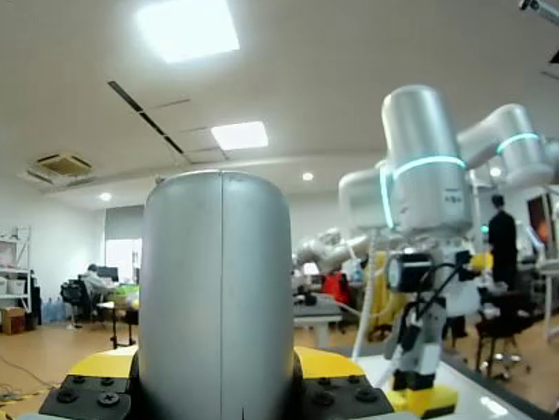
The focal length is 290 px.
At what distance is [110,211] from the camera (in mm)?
5137

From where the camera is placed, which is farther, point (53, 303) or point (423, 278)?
point (53, 303)

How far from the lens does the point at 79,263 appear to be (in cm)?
450.4

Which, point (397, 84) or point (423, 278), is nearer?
point (423, 278)

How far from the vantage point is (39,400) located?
120.6 centimetres

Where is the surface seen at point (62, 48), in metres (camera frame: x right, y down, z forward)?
(-1.552, -1.286, 1.503)

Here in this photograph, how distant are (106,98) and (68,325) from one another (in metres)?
3.836

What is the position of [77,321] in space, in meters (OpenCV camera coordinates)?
(-3.416, 1.947, 3.884)

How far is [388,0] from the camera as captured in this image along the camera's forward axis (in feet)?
5.151

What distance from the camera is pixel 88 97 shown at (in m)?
2.159

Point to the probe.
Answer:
(218, 296)

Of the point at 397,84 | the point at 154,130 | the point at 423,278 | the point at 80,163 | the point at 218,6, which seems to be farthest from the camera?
the point at 80,163

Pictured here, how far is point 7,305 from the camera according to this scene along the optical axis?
277.2 cm

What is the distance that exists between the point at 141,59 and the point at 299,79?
4.557 ft

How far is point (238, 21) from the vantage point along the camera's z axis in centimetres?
174.3

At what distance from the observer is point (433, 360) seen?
239 millimetres

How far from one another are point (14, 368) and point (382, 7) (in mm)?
4326

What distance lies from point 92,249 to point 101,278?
3.111ft
